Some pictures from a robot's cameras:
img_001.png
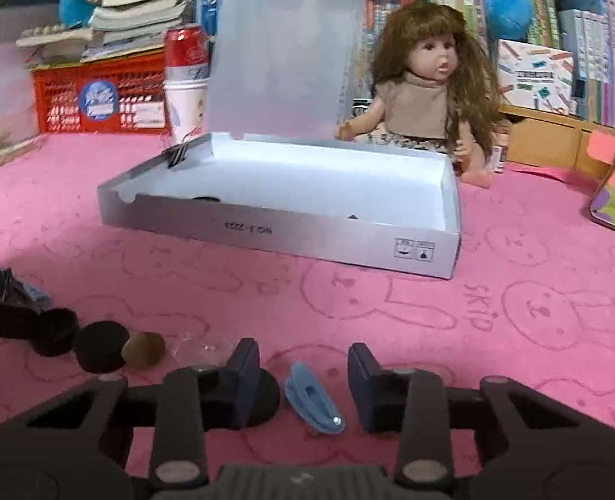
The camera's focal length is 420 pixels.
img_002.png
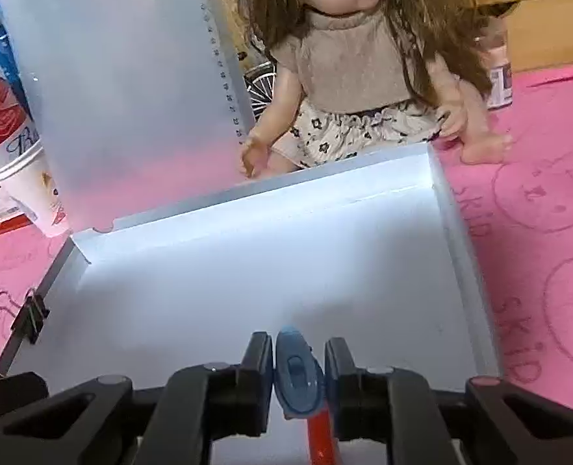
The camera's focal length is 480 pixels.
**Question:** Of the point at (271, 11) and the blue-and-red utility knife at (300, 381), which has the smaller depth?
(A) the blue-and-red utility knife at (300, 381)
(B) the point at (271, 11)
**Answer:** (A)

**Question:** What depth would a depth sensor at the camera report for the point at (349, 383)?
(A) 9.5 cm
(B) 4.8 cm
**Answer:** (A)

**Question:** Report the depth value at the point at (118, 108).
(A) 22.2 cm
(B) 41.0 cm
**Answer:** (B)

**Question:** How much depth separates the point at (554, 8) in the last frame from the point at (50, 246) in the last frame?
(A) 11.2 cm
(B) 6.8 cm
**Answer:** (A)

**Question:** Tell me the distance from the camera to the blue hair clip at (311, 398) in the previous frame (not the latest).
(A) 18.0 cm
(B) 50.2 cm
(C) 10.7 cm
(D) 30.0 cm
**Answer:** (A)

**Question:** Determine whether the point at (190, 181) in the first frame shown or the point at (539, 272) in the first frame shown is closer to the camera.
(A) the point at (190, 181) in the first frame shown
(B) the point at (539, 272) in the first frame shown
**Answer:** (B)

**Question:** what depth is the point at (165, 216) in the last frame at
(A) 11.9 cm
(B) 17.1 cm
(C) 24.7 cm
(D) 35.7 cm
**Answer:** (D)

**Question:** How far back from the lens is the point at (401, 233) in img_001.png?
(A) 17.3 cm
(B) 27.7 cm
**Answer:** (B)

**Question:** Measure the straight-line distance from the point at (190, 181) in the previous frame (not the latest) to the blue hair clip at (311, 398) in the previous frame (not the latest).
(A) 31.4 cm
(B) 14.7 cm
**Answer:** (A)

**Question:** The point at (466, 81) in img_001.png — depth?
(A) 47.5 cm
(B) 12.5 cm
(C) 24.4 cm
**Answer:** (A)

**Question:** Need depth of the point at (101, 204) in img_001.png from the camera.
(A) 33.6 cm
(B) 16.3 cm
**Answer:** (A)

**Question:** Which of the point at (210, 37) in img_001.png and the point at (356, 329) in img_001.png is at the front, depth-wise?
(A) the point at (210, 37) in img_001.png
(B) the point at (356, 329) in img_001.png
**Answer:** (B)

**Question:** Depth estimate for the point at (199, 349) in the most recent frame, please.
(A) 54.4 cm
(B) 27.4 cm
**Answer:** (B)

